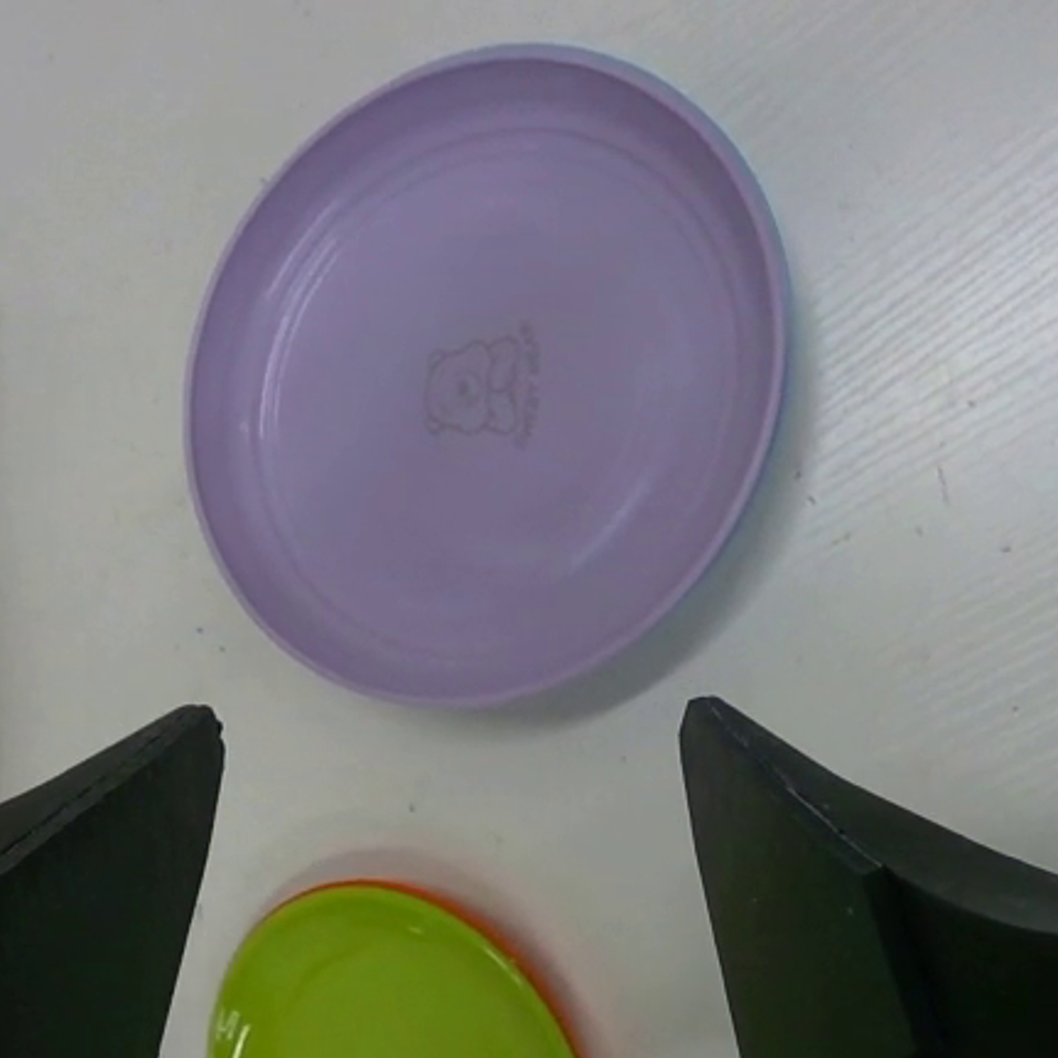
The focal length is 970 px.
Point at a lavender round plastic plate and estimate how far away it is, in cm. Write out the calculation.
Location: (487, 366)
Edge pixels: (335, 678), (638, 72)
Apparent span = √((638 − 335)² + (678 − 72)²) = 678 px
Actual span ≈ 19.9 cm
Distance = focal length × actual span / apparent span = 970 × 19.9 / 678 = 28.5 cm
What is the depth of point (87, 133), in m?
0.400
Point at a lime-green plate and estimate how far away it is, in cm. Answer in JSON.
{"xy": [384, 1044], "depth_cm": 32.6}
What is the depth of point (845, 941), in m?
0.083
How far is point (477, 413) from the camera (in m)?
0.312
